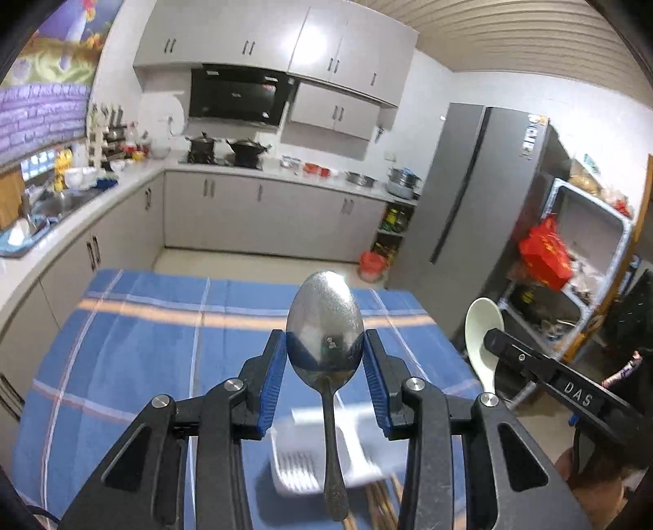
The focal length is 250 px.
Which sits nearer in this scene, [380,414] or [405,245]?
[380,414]

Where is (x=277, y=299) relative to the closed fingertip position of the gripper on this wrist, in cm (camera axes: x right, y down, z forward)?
(-10.0, 2.3, 39.0)

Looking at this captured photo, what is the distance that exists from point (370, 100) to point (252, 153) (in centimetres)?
120.8

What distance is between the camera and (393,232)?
2.500 meters

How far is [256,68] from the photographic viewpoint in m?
1.510

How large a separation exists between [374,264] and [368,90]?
1.643 metres

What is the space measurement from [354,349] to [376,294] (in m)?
0.539

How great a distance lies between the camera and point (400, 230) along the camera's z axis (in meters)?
2.541

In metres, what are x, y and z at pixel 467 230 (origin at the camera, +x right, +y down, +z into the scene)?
(0.919, -0.271, 1.426)

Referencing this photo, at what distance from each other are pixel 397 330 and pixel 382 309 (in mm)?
70

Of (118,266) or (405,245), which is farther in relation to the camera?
(405,245)

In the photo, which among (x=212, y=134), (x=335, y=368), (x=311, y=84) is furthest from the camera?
(x=212, y=134)

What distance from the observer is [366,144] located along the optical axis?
2428 mm

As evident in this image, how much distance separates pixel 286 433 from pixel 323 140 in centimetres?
257.7

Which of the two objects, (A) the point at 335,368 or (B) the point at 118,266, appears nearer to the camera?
(A) the point at 335,368

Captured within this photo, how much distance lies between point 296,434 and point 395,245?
259.1 centimetres

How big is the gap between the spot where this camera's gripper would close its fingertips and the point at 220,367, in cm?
28.6

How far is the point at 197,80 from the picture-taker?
4.774 ft

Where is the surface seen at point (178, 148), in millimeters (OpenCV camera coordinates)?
(-1422, -1200, 1922)

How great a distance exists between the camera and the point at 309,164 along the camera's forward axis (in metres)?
2.338

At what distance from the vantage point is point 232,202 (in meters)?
1.893

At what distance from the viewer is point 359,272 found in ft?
7.823

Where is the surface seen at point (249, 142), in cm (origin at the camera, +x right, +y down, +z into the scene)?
(-63.5, -109.0, 185.3)

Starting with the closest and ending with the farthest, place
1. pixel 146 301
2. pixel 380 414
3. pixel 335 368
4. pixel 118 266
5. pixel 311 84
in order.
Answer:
1. pixel 380 414
2. pixel 335 368
3. pixel 146 301
4. pixel 118 266
5. pixel 311 84

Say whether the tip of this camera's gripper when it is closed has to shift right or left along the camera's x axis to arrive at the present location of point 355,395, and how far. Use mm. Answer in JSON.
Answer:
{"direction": "right", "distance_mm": 49}

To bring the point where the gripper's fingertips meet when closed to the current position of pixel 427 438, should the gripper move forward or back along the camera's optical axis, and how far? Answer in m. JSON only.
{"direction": "back", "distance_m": 0.079}

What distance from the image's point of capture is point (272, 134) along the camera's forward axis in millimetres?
2146
